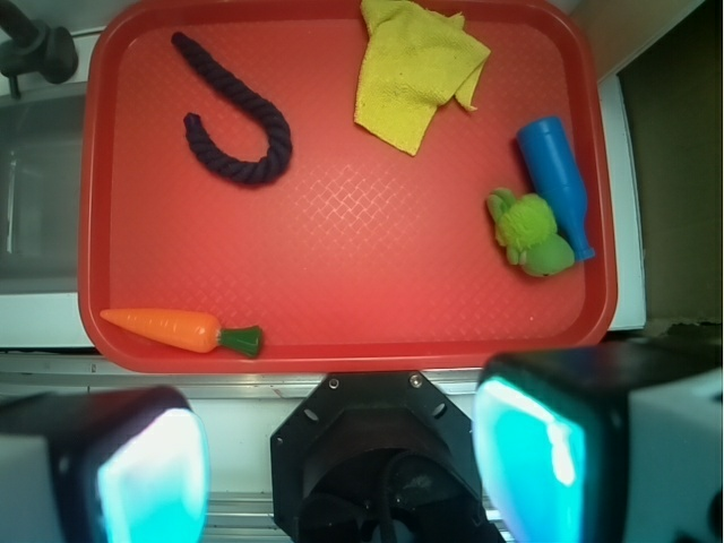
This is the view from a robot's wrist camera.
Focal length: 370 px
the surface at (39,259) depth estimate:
309 mm
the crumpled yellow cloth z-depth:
295 mm
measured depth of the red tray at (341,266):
297 mm
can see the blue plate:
no
